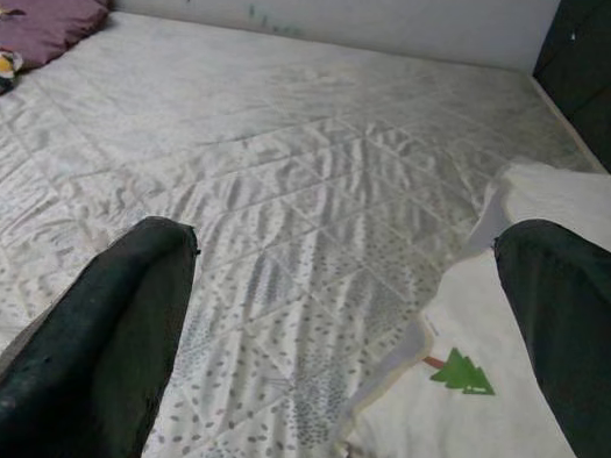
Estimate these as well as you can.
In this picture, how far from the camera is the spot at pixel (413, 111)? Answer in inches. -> approximately 41.1in
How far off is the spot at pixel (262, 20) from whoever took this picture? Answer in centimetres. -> approximately 133.0cm
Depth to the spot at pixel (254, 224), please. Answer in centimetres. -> approximately 69.5cm
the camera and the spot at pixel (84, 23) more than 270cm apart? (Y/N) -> N
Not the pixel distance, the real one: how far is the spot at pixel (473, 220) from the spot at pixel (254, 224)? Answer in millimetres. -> approximately 351mm
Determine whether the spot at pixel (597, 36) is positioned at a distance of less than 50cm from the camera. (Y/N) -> N
